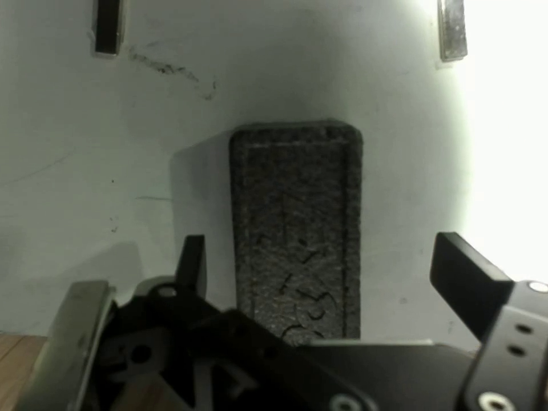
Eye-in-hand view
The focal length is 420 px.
| camera range to point 84,233 | 19.1 cm |
| depth to point 162,254 | 19.4 cm |
| depth gap point 111,17 vs point 186,319 | 7.7 cm |
